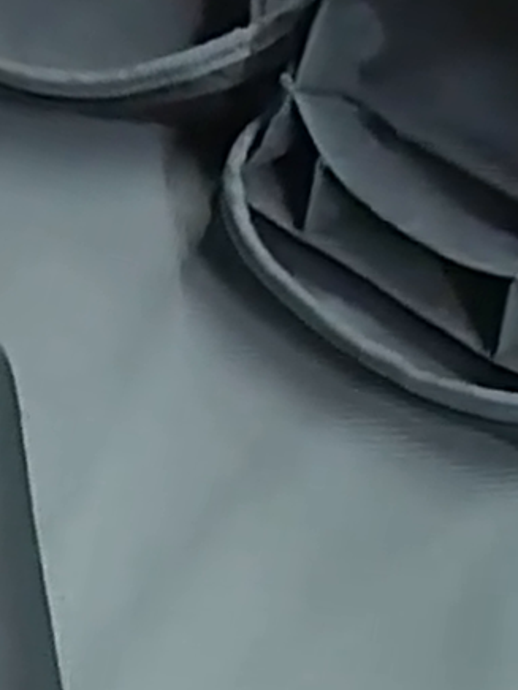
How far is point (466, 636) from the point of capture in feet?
1.224

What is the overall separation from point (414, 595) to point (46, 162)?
24.3cm

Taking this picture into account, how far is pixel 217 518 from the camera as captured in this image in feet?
1.287

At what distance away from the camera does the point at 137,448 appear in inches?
16.36

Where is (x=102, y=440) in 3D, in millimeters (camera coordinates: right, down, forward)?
(-54, 33, 421)

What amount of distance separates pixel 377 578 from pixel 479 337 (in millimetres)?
87

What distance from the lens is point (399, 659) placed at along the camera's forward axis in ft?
1.199

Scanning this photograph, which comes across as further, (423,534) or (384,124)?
(384,124)

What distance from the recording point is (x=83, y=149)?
1.661 feet

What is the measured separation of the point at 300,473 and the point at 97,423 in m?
0.075

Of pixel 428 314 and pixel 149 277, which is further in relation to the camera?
pixel 149 277

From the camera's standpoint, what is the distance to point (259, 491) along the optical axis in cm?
39.9

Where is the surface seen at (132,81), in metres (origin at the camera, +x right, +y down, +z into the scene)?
(-0.047, -0.098, 0.457)

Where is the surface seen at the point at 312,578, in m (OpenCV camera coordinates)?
(0.017, 0.073, 0.377)

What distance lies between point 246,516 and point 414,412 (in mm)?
71

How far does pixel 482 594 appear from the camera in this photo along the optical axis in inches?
14.94

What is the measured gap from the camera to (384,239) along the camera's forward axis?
1.385 ft

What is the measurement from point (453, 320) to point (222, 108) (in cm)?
12.8

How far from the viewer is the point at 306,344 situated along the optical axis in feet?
1.438

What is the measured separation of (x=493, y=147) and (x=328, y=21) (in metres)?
0.073
